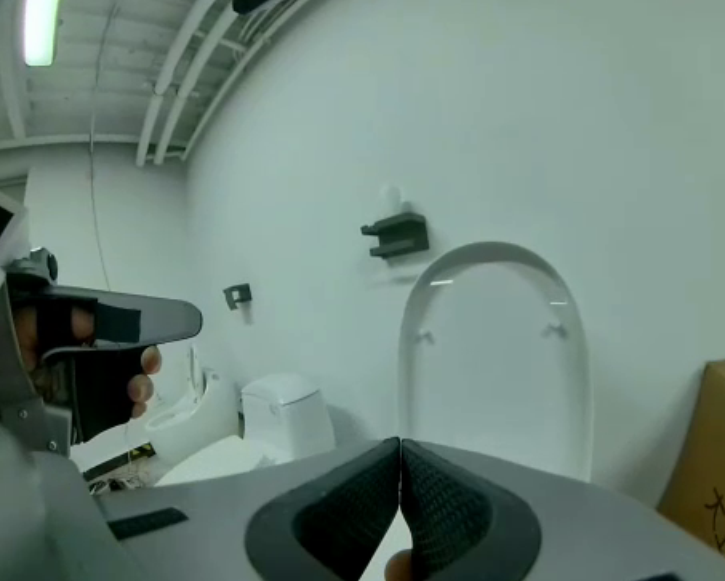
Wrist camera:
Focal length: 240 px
distance from camera to pixel (498, 122)? (Unit: mm) Use a full sentence.
Answer: From the lens, pixel (498, 122) is about 506 mm away.
distance from camera to pixel (197, 220)? (Unit: mm) Use a full sentence.
Answer: From the lens, pixel (197, 220) is about 1882 mm away.
distance from camera to the seat at (496, 352)? (Unit: mm) Use a full sentence.
Answer: From the lens, the seat at (496, 352) is about 398 mm away.
distance from camera to pixel (610, 261)? (Unit: mm) Use a full sentence.
Answer: From the lens, pixel (610, 261) is about 375 mm away.
distance from camera to pixel (284, 412)? (Unit: mm) Use a full sentence.
Answer: From the lens, pixel (284, 412) is about 726 mm away.
distance from camera to pixel (332, 114)? (Unit: mm) Use a full sentence.
Answer: From the lens, pixel (332, 114) is about 863 mm away.
Quick one: pixel (560, 336) or pixel (444, 429), which is farther out from the camera? Use a full sentence.
Answer: Given pixel (444, 429) and pixel (560, 336), the farther one from the lens is pixel (444, 429).
